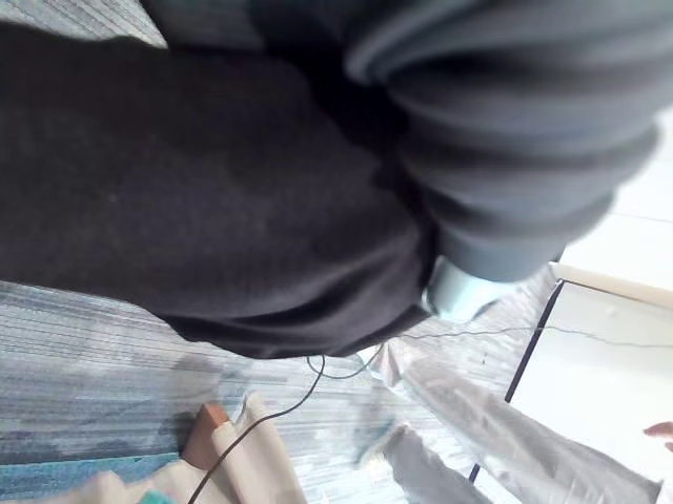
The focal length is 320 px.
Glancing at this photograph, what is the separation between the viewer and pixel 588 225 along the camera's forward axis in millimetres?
64

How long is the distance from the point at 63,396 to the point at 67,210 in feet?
2.530

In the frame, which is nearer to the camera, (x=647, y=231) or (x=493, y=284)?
(x=493, y=284)

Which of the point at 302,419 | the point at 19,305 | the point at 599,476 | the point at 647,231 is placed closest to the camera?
the point at 19,305

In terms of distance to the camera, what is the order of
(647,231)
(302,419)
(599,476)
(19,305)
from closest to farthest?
1. (19,305)
2. (599,476)
3. (302,419)
4. (647,231)

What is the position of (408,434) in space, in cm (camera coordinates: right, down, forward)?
(24.4, 67.3, 125.4)

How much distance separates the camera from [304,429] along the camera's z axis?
1064mm

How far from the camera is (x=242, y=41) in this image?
68 mm

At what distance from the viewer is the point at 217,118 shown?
0.217 feet

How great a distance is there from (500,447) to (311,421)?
22.94 inches

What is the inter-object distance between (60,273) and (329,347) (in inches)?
2.75

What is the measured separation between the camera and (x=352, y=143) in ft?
0.255

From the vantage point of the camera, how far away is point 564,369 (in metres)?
2.052

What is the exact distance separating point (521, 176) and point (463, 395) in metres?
0.953

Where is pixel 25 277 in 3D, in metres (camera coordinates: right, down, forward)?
(-0.070, 0.003, 0.070)

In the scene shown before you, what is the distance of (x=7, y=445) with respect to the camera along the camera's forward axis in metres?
0.560

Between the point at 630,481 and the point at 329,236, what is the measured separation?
939mm

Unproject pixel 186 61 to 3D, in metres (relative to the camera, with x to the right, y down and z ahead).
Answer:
(-0.032, -0.041, 0.065)

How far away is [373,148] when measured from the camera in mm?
76

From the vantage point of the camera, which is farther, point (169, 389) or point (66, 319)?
point (169, 389)

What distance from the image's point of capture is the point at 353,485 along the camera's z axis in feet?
4.535

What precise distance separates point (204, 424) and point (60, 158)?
78.9cm
